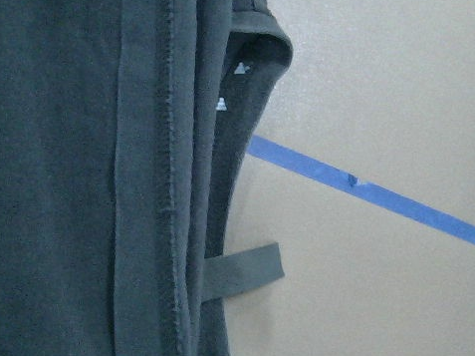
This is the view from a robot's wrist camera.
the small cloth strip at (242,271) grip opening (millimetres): 17
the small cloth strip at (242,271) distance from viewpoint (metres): 0.19
